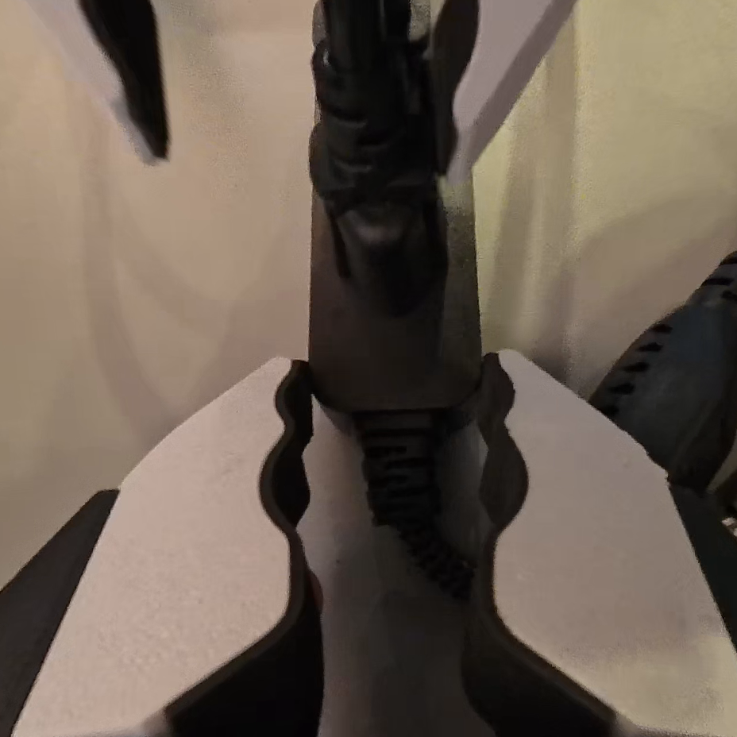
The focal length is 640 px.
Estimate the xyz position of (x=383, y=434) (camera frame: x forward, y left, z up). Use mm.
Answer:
(139, -4, -15)

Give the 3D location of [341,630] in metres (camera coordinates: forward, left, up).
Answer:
(0.143, 0.006, -0.061)

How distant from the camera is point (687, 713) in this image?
0.059 m

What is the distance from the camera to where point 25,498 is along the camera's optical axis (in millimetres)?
165

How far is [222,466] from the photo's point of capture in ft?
0.313

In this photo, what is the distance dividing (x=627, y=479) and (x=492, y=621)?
0.111ft

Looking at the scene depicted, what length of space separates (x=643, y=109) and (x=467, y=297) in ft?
0.285

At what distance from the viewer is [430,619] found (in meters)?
0.141

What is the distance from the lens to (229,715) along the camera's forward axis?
6.4cm

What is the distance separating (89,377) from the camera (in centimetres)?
17.6

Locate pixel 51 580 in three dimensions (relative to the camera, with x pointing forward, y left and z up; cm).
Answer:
(7.7, 3.8, -2.6)

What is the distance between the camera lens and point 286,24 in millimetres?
211

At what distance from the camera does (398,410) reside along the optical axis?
0.135m

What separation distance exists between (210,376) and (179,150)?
0.073 m

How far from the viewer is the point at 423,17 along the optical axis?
0.128 meters
